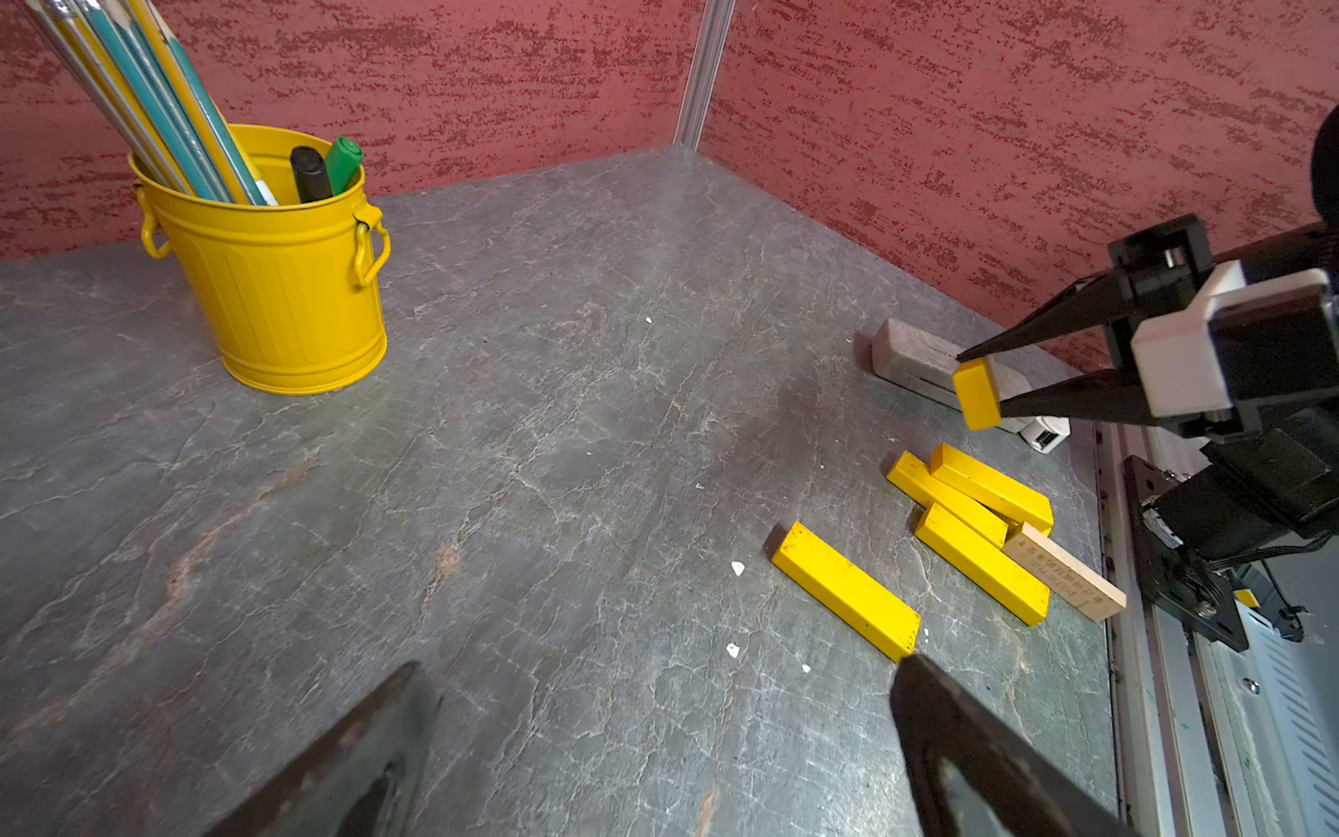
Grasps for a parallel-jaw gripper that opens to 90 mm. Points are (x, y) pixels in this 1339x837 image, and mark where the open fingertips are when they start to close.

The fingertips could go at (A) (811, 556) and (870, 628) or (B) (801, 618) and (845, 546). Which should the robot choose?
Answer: B

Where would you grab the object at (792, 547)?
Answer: [[815, 635], [858, 551]]

